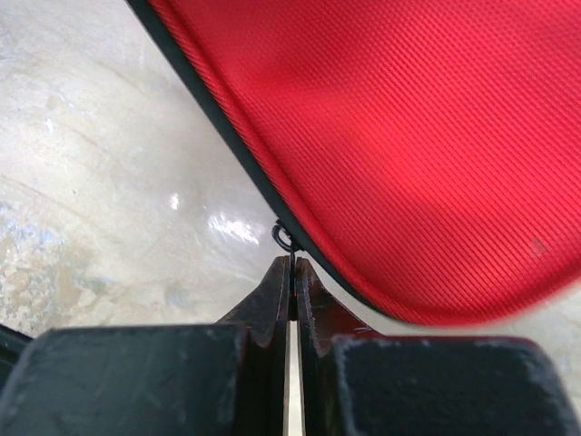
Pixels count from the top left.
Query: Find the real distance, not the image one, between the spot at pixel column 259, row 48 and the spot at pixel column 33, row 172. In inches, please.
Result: 6.5 in
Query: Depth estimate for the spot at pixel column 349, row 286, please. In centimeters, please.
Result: 19.6 cm
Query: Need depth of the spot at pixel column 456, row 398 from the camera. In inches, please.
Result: 1.2 in
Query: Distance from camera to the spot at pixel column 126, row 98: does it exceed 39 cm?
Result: No
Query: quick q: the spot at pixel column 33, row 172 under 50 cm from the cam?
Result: Yes
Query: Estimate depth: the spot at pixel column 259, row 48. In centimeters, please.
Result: 18.2 cm
